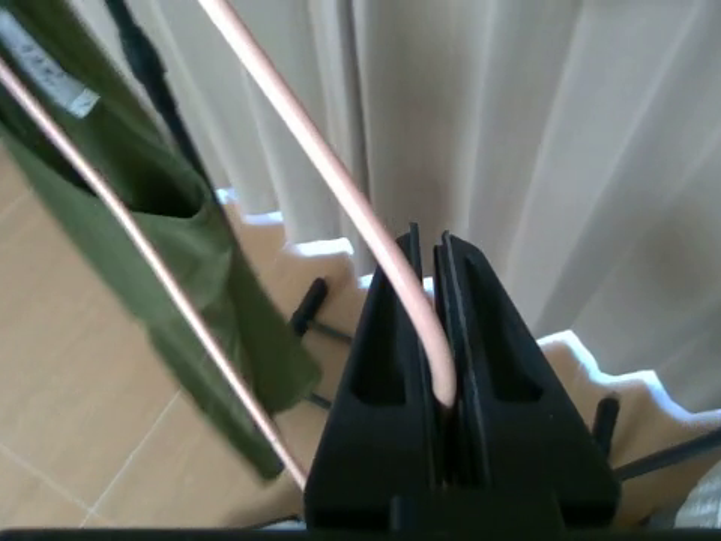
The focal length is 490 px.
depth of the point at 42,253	1.302 m
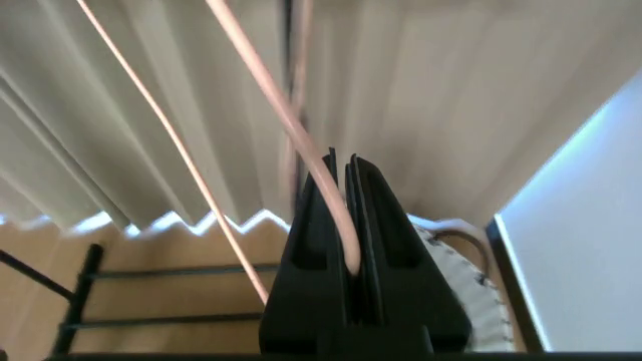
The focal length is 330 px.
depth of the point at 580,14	0.710 m
